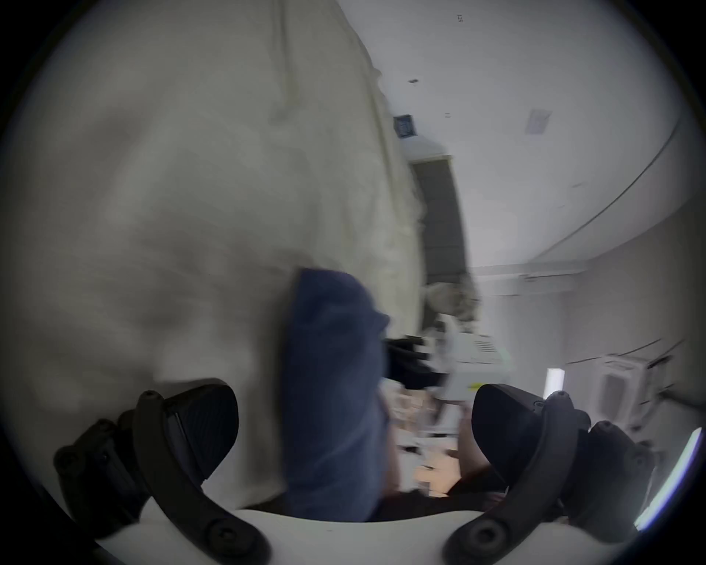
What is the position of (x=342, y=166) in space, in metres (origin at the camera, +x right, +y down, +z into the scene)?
(-0.011, -0.118, 0.190)

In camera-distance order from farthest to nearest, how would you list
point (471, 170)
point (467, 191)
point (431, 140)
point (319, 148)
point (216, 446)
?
point (467, 191)
point (471, 170)
point (431, 140)
point (319, 148)
point (216, 446)

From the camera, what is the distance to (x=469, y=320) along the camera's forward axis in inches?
37.91

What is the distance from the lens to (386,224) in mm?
419

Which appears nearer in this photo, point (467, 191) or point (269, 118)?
point (269, 118)

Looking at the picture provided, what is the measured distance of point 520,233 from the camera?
2.161 meters

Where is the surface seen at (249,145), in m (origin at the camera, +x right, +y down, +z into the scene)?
(-0.050, -0.066, 0.078)

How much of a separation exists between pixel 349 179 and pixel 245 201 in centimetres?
15.6

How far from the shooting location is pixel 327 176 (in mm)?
159

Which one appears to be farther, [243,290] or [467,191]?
[467,191]

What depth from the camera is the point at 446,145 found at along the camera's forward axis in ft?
3.593

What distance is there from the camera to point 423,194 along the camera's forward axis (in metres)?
1.176

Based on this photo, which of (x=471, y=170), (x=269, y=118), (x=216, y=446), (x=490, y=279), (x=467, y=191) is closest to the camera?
(x=216, y=446)

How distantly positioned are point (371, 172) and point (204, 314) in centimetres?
31.7

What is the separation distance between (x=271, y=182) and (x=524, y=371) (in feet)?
13.912

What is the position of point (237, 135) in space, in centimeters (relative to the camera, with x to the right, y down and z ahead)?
(-5.2, -6.7, 7.0)

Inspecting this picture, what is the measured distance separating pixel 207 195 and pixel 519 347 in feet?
13.647

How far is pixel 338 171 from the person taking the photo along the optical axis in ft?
0.593

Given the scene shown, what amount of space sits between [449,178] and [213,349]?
1459mm

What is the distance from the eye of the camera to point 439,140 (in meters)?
1.064

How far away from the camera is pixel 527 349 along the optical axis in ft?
8.944

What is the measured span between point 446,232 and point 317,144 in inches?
44.27

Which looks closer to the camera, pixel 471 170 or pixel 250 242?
pixel 250 242
